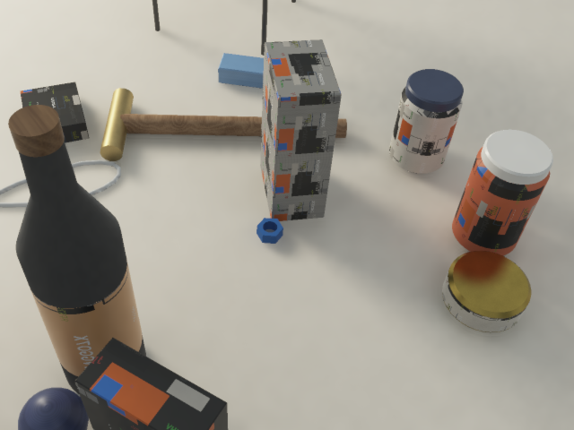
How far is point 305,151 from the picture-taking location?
69.0cm

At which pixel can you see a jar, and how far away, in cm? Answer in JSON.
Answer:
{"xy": [501, 192], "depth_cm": 66.9}

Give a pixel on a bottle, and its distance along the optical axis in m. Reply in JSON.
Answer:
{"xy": [71, 250], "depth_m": 0.466}

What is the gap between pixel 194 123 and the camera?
0.838 meters

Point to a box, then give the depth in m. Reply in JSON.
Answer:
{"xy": [298, 127], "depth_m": 0.664}

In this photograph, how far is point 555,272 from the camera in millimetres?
739

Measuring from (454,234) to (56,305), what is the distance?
44.8 cm

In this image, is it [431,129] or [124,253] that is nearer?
[124,253]

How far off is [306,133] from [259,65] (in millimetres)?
283

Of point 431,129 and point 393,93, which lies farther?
point 393,93

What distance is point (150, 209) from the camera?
2.524 ft

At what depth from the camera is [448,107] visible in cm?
75.3

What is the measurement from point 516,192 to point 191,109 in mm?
437

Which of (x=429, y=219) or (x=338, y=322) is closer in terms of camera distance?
(x=338, y=322)

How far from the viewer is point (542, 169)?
65.5cm

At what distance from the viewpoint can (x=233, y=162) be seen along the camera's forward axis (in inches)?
32.58

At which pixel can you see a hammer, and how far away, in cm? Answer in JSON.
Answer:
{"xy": [174, 124], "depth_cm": 83.7}

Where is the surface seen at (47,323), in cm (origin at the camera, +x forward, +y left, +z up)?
(53.3, 19.1, -8.7)

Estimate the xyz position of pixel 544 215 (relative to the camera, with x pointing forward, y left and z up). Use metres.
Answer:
(0.796, -0.307, -0.001)

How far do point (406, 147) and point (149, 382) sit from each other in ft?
1.561

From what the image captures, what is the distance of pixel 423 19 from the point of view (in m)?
1.069
